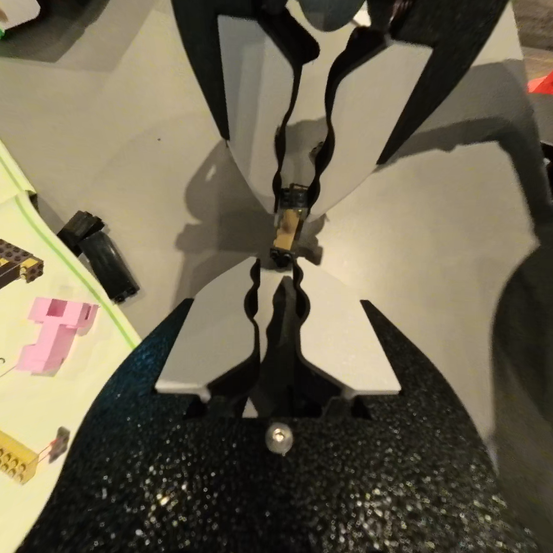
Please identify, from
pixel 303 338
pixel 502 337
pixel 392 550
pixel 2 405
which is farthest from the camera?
pixel 502 337

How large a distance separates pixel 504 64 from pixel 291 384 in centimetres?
37.1

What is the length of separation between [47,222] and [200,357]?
0.587 ft

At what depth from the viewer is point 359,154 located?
10.1cm

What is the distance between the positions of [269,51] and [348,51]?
0.03 meters

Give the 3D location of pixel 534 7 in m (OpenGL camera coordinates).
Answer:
(1.630, 1.697, -1.463)

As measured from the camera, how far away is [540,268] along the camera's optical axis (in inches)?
6.63

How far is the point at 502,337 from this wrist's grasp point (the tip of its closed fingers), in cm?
15.6

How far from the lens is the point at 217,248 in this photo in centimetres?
16.4

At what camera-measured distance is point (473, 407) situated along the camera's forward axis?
0.455 ft

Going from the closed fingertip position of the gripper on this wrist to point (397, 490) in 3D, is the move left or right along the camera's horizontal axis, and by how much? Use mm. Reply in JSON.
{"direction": "right", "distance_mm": 22}

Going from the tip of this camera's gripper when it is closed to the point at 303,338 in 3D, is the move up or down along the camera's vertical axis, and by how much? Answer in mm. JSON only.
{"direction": "down", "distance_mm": 30}

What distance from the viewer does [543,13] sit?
144.5cm

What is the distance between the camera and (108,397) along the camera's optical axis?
2.38 inches

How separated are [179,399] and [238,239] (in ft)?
0.40

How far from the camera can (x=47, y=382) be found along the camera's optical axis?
133 millimetres

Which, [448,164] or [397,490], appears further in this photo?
[448,164]

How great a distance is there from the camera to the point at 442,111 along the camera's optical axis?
0.699ft

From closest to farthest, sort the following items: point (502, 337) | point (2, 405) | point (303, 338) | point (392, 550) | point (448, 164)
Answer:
1. point (392, 550)
2. point (303, 338)
3. point (2, 405)
4. point (502, 337)
5. point (448, 164)

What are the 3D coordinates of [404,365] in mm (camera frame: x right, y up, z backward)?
(38, -27, -69)

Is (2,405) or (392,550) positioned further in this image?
(2,405)

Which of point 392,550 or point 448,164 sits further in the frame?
point 448,164

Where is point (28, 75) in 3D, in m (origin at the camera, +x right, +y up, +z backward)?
(-0.221, 0.178, -0.206)

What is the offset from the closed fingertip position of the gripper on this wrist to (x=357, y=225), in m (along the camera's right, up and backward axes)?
(0.060, 0.030, -0.030)

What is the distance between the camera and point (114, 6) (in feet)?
0.79

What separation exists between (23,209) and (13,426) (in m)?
0.13

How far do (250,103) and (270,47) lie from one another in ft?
0.06
